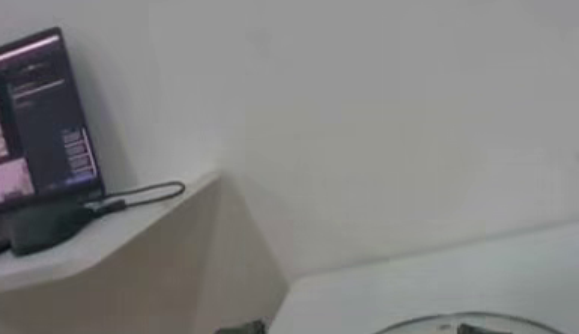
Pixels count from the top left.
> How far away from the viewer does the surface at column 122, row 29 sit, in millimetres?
775mm
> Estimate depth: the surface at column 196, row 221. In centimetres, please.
81.4cm
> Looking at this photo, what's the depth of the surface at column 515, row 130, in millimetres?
659mm
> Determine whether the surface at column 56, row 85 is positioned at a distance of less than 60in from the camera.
Yes
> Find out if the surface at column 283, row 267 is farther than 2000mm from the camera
No
